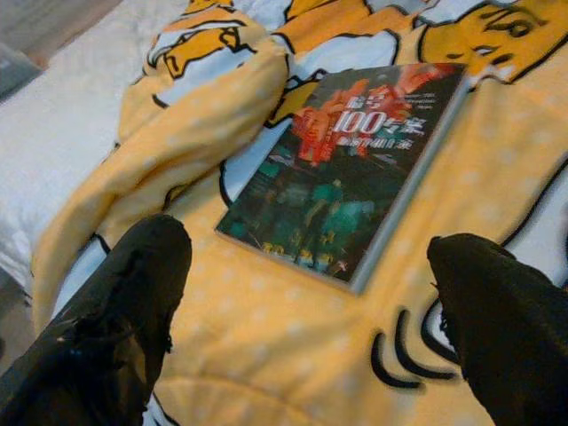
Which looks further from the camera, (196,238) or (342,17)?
(342,17)

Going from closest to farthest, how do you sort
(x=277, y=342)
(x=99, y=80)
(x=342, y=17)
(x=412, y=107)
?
(x=277, y=342) → (x=412, y=107) → (x=342, y=17) → (x=99, y=80)

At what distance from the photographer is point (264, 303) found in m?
0.246

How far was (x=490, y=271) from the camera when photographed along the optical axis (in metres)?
0.075

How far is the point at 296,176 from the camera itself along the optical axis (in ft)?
0.996

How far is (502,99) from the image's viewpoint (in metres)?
0.262

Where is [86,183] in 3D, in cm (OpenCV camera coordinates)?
(-18.3, -2.6, 33.9)

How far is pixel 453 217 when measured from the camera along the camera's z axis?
8.59 inches

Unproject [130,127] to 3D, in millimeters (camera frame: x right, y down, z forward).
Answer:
(-165, -91, 394)

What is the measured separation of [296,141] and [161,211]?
0.483 feet

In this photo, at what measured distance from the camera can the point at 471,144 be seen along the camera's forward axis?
0.247 m

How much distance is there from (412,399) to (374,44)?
1.102ft

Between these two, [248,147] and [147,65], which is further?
[147,65]

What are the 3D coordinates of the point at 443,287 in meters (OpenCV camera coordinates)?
(0.043, 0.021, 0.096)

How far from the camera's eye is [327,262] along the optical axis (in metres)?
0.237

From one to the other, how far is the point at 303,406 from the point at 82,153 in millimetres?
537

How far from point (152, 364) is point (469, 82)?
30.7cm

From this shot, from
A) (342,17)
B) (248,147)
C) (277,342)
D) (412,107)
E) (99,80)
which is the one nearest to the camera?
(277,342)

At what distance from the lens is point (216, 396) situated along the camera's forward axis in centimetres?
24.0

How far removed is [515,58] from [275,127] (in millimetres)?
210

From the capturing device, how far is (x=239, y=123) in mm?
333

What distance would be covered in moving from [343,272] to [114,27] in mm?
1232
